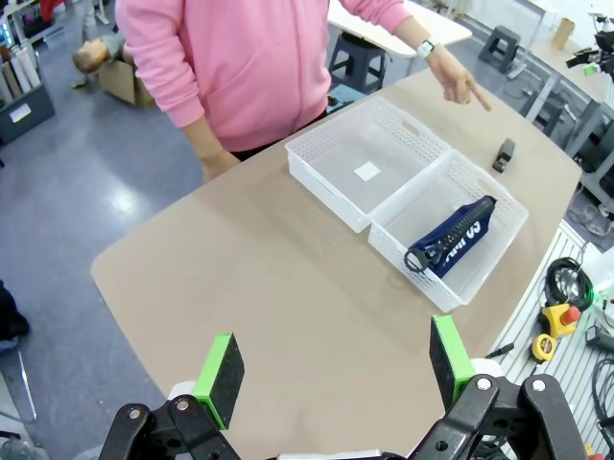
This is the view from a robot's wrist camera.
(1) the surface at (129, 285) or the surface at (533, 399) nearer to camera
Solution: The surface at (533, 399)
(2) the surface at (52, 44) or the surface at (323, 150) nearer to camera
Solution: The surface at (323, 150)
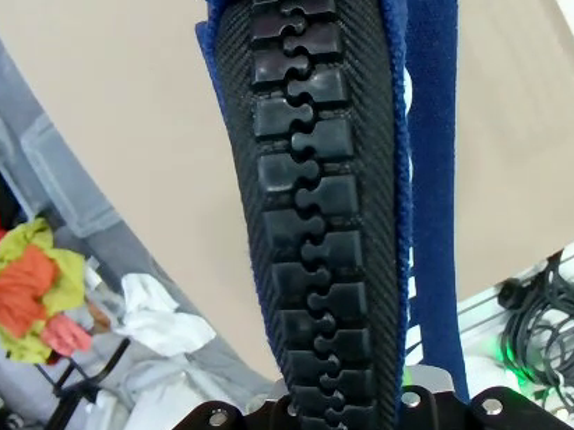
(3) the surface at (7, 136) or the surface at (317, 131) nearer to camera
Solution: The surface at (317, 131)
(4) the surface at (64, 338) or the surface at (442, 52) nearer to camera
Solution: The surface at (442, 52)
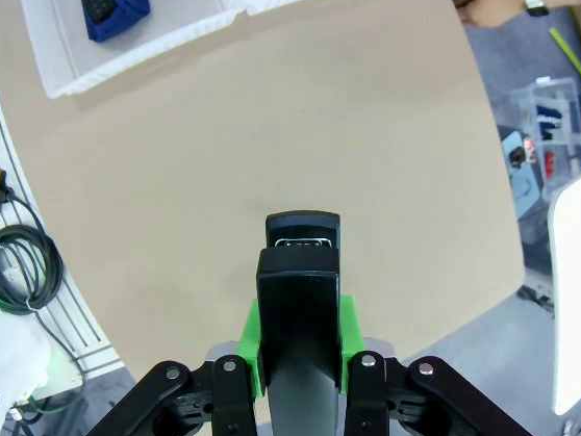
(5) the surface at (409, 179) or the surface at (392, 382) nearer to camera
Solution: The surface at (392, 382)
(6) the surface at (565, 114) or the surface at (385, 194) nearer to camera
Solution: The surface at (385, 194)
